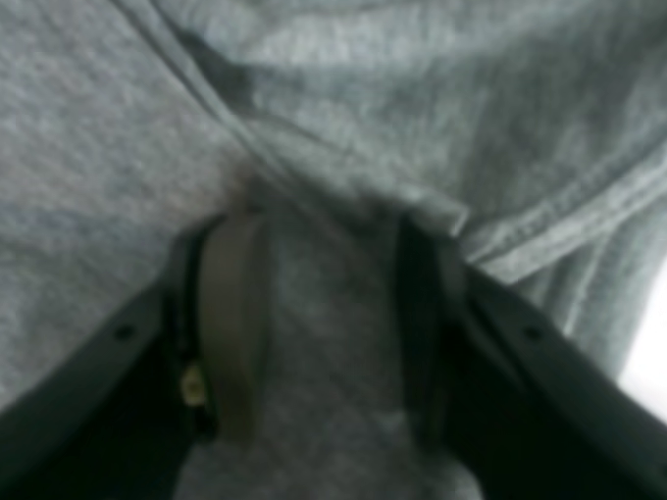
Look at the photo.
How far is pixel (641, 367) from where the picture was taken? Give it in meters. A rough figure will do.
Depth: 0.12 meters.
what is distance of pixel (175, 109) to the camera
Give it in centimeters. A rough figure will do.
It's about 11 centimeters away.
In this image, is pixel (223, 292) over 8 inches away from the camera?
no
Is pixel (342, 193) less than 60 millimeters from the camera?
no
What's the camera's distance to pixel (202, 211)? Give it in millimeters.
113 millimeters or so.
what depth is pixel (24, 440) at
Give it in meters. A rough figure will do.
I'd estimate 0.06 meters.
